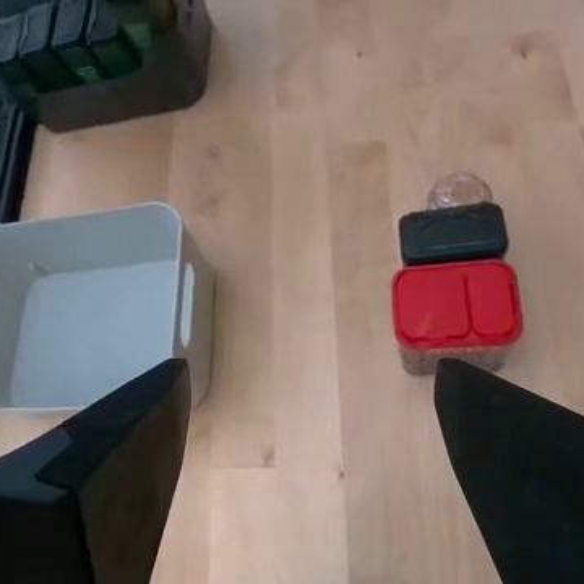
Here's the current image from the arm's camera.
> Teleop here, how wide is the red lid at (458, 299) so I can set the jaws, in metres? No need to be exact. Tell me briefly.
For the red lid at (458, 299), the width is 0.05 metres.
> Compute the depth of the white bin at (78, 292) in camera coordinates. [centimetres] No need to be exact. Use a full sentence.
From where the picture was taken, the white bin at (78, 292) is about 45 centimetres away.
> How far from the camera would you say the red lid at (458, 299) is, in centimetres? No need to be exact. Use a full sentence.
Looking through the camera, the red lid at (458, 299) is about 28 centimetres away.
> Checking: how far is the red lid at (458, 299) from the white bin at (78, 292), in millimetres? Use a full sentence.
The vector from the red lid at (458, 299) to the white bin at (78, 292) has a length of 313 millimetres.
